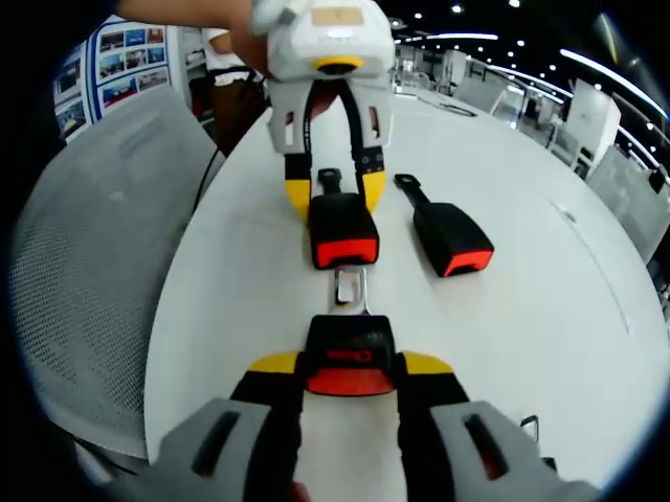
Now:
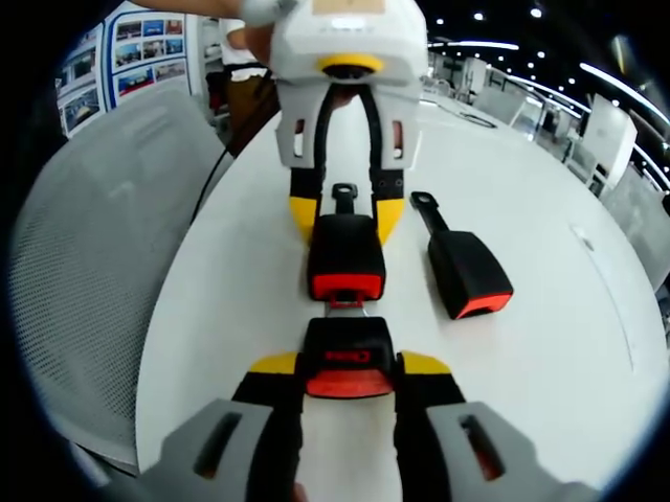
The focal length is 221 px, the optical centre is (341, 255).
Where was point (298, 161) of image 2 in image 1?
[290, 148]
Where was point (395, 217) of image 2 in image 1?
[379, 187]
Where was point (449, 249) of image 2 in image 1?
[432, 217]
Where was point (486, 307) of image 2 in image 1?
[470, 265]
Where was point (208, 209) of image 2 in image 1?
[206, 202]
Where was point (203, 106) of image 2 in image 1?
[189, 110]
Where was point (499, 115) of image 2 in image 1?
[480, 104]
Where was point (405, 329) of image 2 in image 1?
[398, 289]
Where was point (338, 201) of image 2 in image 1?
[325, 183]
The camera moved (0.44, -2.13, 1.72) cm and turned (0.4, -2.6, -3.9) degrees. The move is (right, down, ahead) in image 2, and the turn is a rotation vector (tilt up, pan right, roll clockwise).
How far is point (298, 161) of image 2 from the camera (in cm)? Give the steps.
In image 1: (290, 148)
Lens distortion: too large to triangulate
Depth ≈ 13.9 cm
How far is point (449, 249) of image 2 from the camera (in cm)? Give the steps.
In image 1: (432, 217)
Lens distortion: too large to triangulate
Depth ≈ 15.3 cm
